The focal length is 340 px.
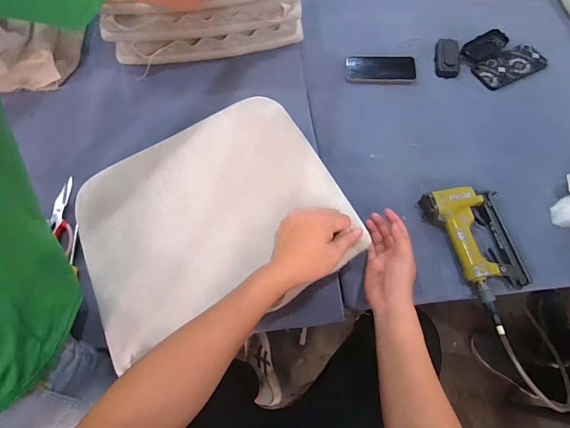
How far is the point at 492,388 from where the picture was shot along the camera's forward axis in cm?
120.9

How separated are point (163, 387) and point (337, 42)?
2.787 ft

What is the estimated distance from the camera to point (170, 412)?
35.6 centimetres

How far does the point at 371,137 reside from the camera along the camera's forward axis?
0.75 metres

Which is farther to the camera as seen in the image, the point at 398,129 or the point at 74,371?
the point at 398,129

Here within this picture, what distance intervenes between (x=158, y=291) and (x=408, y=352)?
0.38 metres

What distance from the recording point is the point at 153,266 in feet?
1.81

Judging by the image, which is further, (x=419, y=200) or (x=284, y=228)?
(x=419, y=200)

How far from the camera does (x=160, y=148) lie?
65.5 centimetres

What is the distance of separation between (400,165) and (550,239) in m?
0.30

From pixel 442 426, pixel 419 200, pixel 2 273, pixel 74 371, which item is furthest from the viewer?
pixel 419 200

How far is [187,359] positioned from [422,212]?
498mm

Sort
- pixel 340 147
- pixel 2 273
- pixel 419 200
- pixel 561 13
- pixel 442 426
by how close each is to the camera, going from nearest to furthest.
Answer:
pixel 2 273 → pixel 442 426 → pixel 419 200 → pixel 340 147 → pixel 561 13

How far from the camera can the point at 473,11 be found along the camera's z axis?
2.987ft

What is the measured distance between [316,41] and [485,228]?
23.81 inches

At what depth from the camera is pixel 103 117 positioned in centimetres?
81.7

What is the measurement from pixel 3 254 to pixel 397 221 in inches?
21.61

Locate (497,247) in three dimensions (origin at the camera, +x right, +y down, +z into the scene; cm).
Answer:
(38.4, 6.0, 62.2)

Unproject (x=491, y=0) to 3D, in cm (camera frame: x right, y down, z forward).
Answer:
(55.6, -57.6, 92.8)

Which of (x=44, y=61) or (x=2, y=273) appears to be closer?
(x=2, y=273)

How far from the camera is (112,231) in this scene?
23.45 inches

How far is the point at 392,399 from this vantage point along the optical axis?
18.02 inches

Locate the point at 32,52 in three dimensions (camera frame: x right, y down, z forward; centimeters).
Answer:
(-57.7, -37.0, 78.8)
